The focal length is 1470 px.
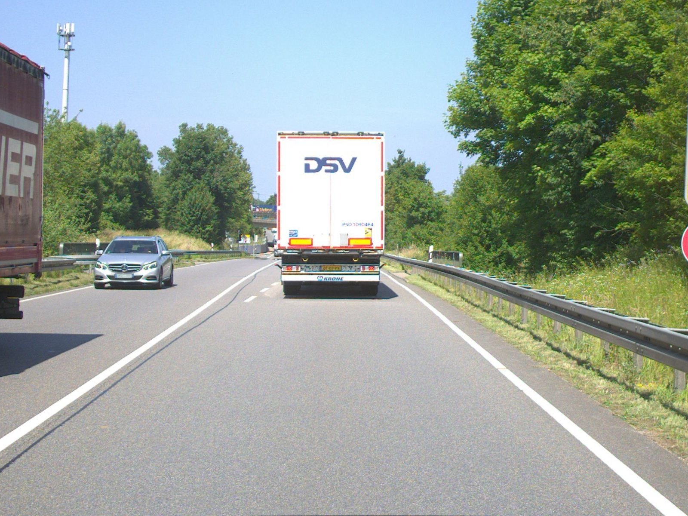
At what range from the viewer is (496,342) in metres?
21.3

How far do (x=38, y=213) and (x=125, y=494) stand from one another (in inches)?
404

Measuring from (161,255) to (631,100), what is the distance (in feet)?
45.3

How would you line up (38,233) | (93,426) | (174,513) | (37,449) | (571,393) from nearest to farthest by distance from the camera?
(174,513), (37,449), (93,426), (571,393), (38,233)

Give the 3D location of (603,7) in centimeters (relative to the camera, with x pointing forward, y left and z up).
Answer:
(4478, -791, 758)

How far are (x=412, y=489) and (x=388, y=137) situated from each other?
25780mm

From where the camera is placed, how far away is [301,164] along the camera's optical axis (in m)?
34.2

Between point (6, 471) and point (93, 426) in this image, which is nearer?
point (6, 471)

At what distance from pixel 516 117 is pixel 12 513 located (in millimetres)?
40531

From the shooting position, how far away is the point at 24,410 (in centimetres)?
1250

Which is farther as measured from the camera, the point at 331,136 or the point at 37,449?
the point at 331,136

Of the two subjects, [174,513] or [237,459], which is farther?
[237,459]

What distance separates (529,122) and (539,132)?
0.55 metres

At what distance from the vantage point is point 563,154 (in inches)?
1816

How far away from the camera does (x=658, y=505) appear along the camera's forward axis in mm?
8475

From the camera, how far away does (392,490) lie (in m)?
8.75

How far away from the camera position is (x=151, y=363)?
673 inches

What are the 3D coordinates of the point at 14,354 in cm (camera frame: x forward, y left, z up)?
(1815, 404, -118)

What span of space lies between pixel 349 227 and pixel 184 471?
82.8 ft

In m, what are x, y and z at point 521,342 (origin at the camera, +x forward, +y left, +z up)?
(21.33, -2.58, -1.22)

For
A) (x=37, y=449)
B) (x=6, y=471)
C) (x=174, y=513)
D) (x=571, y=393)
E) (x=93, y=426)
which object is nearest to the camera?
(x=174, y=513)

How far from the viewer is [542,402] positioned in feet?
44.7

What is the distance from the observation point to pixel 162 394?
1384 centimetres
